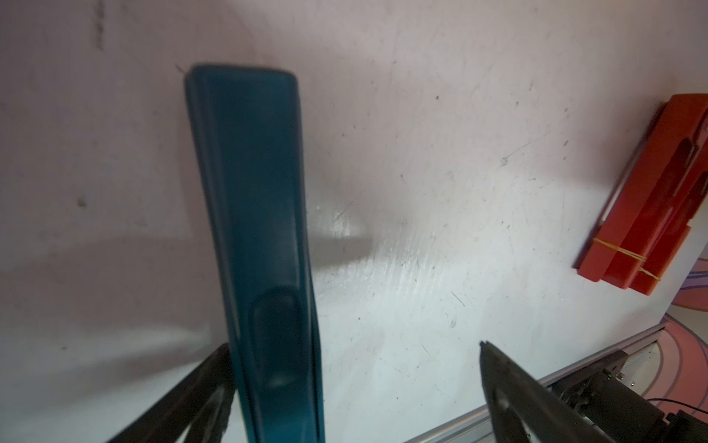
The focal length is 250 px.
### How far does the surface at 377,87 lie from the point of view of this shot? Give it in cm.
I'd estimate 9.2 cm.

### How far does the surface at 232,35 lie from the point of view of this shot? Give it in cm.
I'd estimate 7.0 cm.

### How far does the surface at 519,250 lie from the point of view of this shot? Give it in cm.
I'd estimate 17.0 cm.

### How far does the surface at 90,132 lie from the point of view of this shot? Give it in cm.
I'd estimate 6.4 cm.

### How far does the surface at 633,237 lie from the point of view of this shot? Give it in cm.
I'd estimate 20.2 cm.

### How far does the surface at 595,350 lie from the point of view of this shot? Give it in cm.
I'd estimate 32.7 cm.

